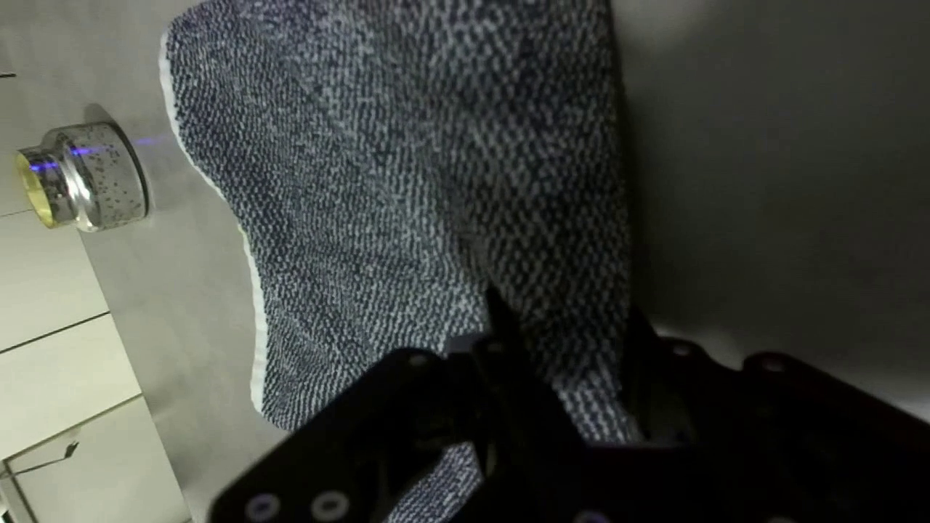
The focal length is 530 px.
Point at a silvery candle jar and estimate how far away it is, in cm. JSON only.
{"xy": [109, 174], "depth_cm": 39.4}
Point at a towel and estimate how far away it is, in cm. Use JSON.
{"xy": [348, 189], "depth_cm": 20.9}
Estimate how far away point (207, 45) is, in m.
0.227
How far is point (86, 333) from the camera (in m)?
1.731
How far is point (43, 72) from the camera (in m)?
0.478
